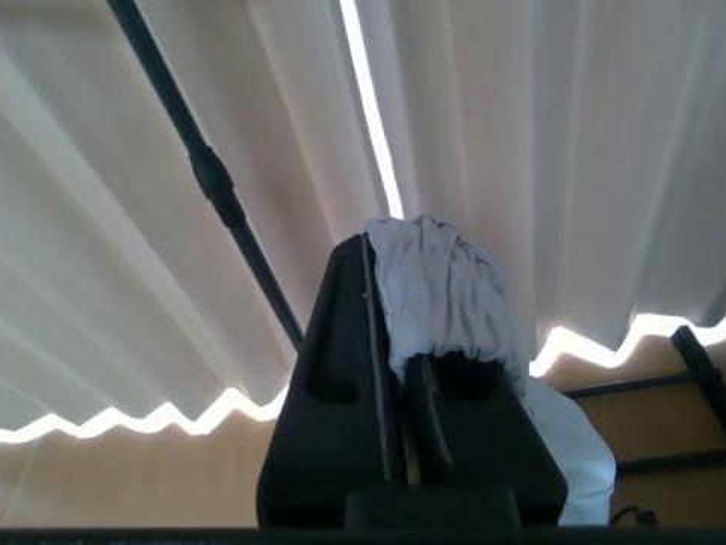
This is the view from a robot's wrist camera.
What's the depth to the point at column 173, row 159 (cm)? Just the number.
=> 69.0
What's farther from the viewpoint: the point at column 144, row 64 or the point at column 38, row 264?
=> point at column 38, row 264
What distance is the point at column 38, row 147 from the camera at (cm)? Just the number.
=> 65.4
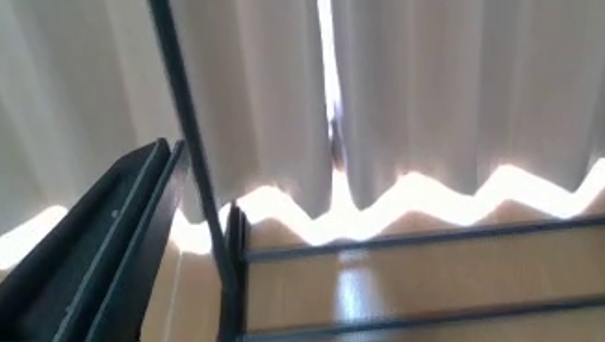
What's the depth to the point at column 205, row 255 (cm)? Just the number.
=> 105.0
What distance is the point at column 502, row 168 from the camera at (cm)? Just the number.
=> 105.7
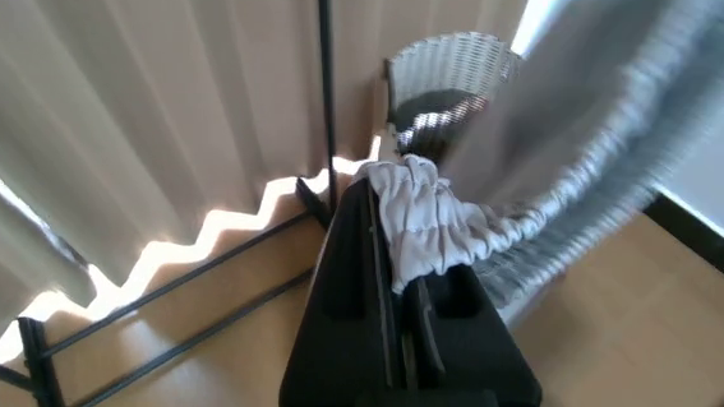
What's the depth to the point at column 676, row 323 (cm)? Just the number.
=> 103.0
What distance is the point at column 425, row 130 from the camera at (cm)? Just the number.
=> 110.3
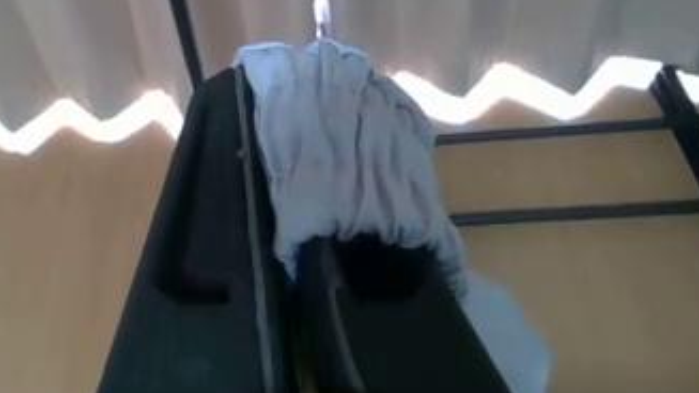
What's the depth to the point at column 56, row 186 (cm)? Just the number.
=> 122.2
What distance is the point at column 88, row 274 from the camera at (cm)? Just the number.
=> 112.3
